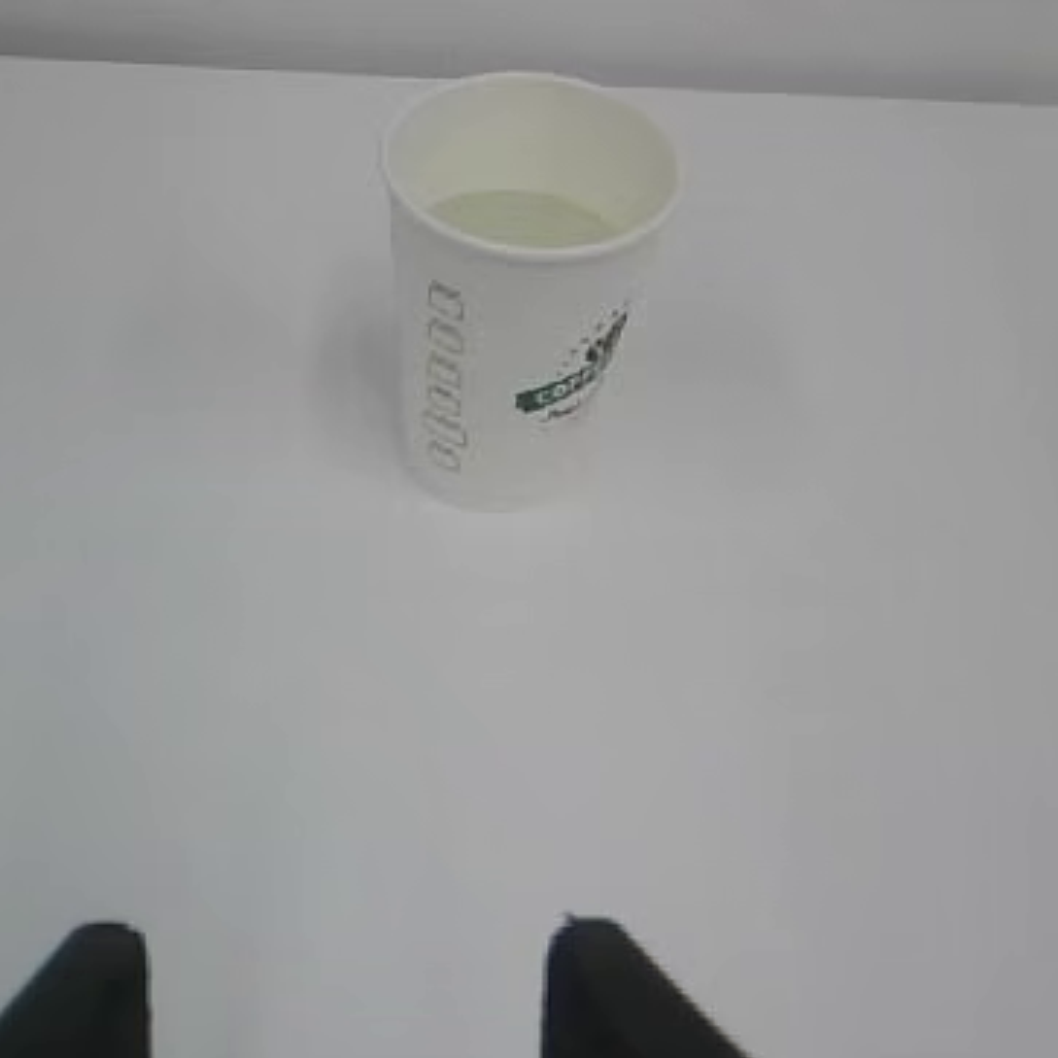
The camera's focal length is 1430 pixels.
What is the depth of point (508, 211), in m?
0.46
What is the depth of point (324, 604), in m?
0.45
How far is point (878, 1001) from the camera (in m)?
0.37
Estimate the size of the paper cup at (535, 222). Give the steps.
Actual span ≈ 12.8 cm
Edge pixels: (524, 74), (555, 490)
Apparent span = √((555 - 524)² + (490 - 74)²) = 417 px
